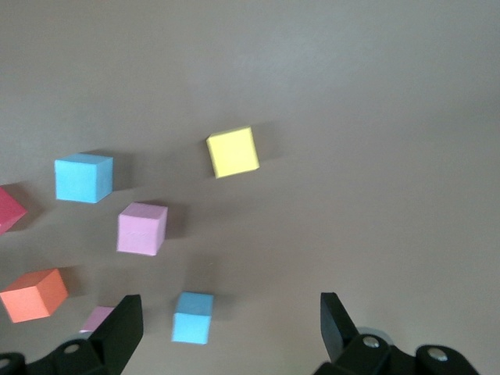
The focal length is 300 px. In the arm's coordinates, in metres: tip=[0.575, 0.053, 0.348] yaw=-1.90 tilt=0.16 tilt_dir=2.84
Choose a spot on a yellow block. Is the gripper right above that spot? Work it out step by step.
Yellow block: at (231, 148)
Going straight down, the gripper lands at: (241, 167)
Gap right in the picture ≈ -0.013 m
Gap up in the picture ≈ 0.041 m
Picture right, in the arm's axes = (cos(yaw), sin(yaw)) = (cos(-1.90), sin(-1.90)) = (-0.323, -0.946)
Picture up, in the arm's axes = (-sin(yaw), cos(yaw)) = (0.946, -0.323)
Move = gap right × picture right + gap up × picture up = -0.013 × (-0.323, -0.946) + 0.041 × (0.946, -0.323) = (0.043, -0.001) m
Goal = tip + move = (0.575, 0.053) + (0.043, -0.001) = (0.618, 0.052) m
Distance to move = √(0.043² + (-0.001)²) = 0.043 m
Lined up (within 0.02 m)? 0.043 ≥ 0.02, so no
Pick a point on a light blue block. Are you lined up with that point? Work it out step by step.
Light blue block: at (83, 175)
Going straight down, the gripper lands at: (241, 167)
Gap right in the picture ≈ -0.229 m
Gap up in the picture ≈ 0.006 m (measured parallel to the ground, though from here the point appears below the landing spot)
Picture right, in the arm's axes = (cos(yaw), sin(yaw)) = (cos(-1.90), sin(-1.90)) = (-0.323, -0.946)
Picture up, in the arm's axes = (-sin(yaw), cos(yaw)) = (0.946, -0.323)
Move = gap right × picture right + gap up × picture up = -0.229 × (-0.323, -0.946) + 0.006 × (0.946, -0.323) = (0.080, 0.215) m
Goal = tip + move = (0.575, 0.053) + (0.080, 0.215) = (0.655, 0.268) m
Distance to move = √(0.080² + 0.215²) = 0.229 m
Lined up (within 0.02 m)? 0.229 ≥ 0.02, so no
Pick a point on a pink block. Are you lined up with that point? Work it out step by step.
Pink block: at (143, 222)
Going straight down, the gripper lands at: (241, 167)
Gap right in the picture ≈ -0.152 m
Gap up in the picture ≈ -0.070 m
Picture right, in the arm's axes = (cos(yaw), sin(yaw)) = (cos(-1.90), sin(-1.90)) = (-0.323, -0.946)
Picture up, in the arm's axes = (-sin(yaw), cos(yaw)) = (0.946, -0.323)
Move = gap right × picture right + gap up × picture up = -0.152 × (-0.323, -0.946) + (-0.070) × (0.946, -0.323) = (-0.017, 0.166) m
Goal = tip + move = (0.575, 0.053) + (-0.017, 0.166) = (0.558, 0.219) m
Distance to move = √((-0.017)² + 0.166²) = 0.167 m
Lined up (within 0.02 m)? 0.167 ≥ 0.02, so no
